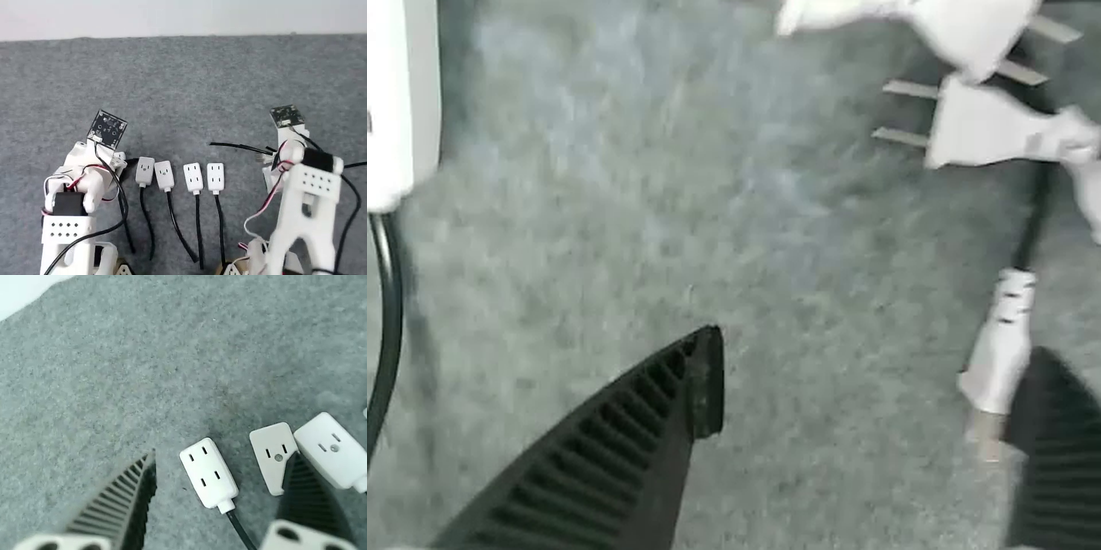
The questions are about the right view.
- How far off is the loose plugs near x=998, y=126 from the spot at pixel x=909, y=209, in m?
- 0.03 meters
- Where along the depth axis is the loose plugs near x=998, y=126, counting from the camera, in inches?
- 6 inches
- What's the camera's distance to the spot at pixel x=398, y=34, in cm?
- 15 centimeters
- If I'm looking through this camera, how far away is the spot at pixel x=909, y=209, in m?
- 0.18 meters
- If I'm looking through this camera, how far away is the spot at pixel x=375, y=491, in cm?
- 21 centimeters
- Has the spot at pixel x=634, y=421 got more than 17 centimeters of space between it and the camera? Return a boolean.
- false
